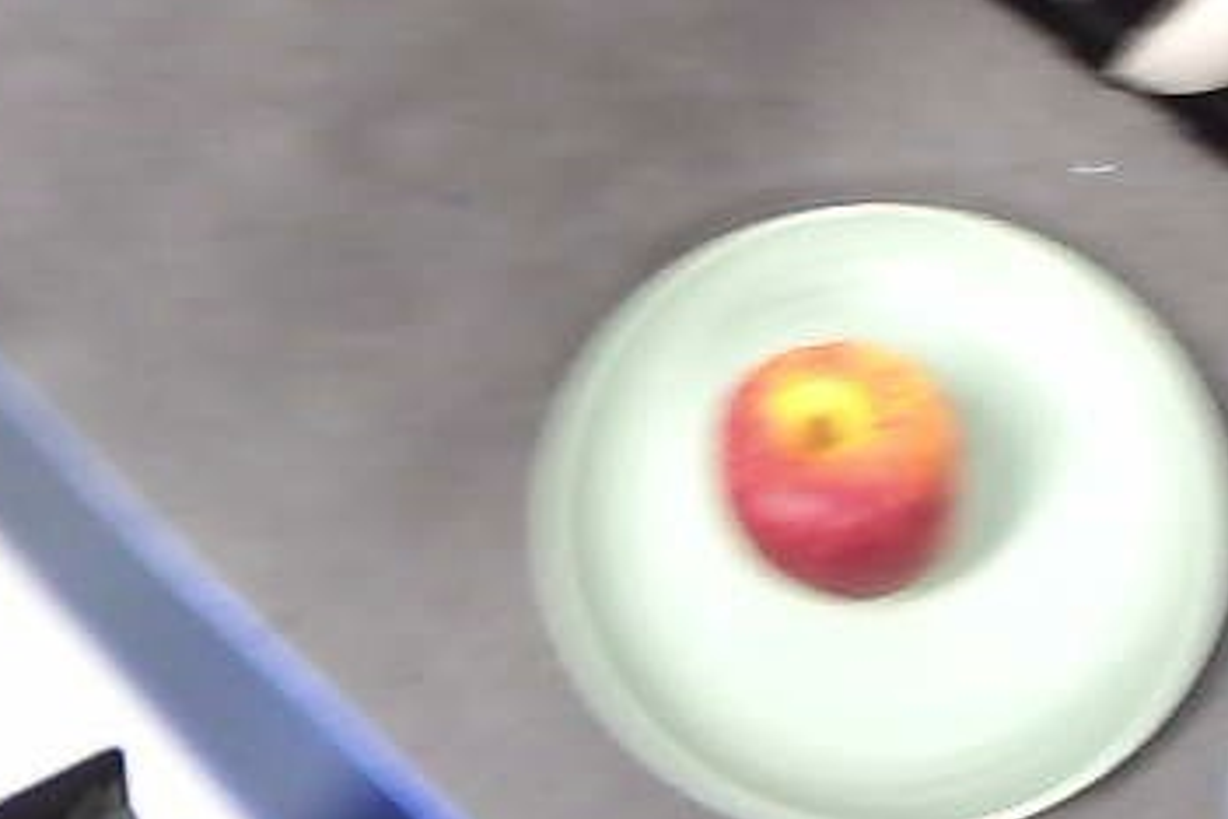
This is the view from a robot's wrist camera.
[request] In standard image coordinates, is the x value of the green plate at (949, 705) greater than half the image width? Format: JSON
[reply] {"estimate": "yes"}
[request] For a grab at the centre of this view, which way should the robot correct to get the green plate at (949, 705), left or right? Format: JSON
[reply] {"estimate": "right"}
